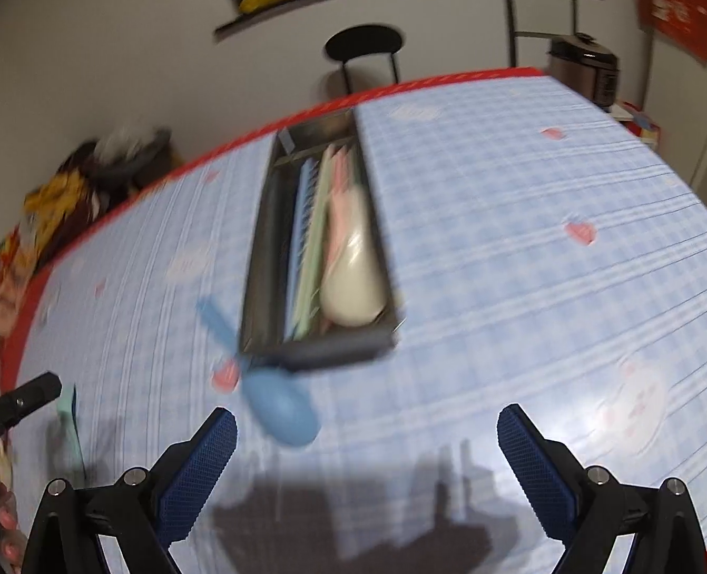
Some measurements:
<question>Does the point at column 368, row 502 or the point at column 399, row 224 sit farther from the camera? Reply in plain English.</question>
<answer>Looks like the point at column 399, row 224.</answer>
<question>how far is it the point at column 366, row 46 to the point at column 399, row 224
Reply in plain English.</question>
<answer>34.6 in</answer>
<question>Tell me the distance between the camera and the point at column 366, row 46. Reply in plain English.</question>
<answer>31.3 in, roughly.</answer>
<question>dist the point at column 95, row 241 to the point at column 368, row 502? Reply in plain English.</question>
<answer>24.3 in</answer>
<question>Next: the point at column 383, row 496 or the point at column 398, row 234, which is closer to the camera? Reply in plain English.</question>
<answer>That would be the point at column 383, row 496.</answer>
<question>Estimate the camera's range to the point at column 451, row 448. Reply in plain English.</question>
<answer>Around 6.1 in.</answer>
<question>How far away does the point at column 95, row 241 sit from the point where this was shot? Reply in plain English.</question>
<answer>About 18.1 in.</answer>
